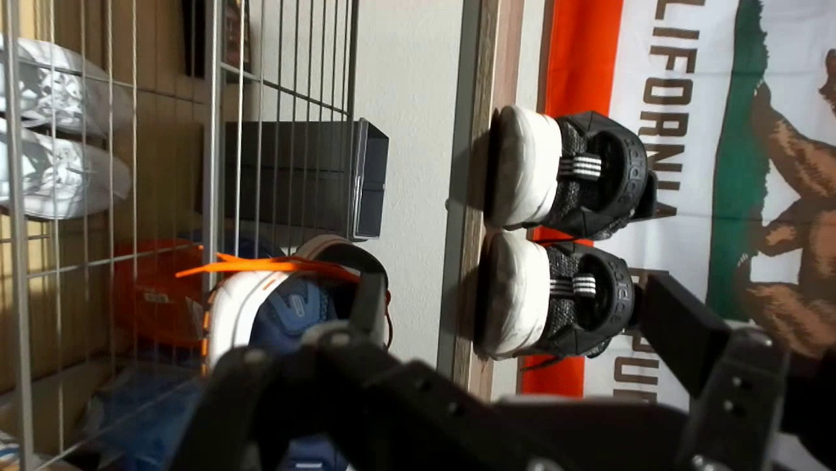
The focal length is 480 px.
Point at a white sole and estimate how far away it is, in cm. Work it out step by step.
Position in the image: (518, 259)
Opposite edges: (487, 294), (548, 298)
Size in the image = sqrt((548 - 487)^2 + (298 - 294)^2) = 61 px
Actual size ≈ 4.0 cm
Depth = focal length * actual size / size in the image = 480 * 4.0 / 61 = 31.5 cm
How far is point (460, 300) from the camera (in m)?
0.334
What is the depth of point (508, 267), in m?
0.315
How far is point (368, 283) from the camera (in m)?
0.146
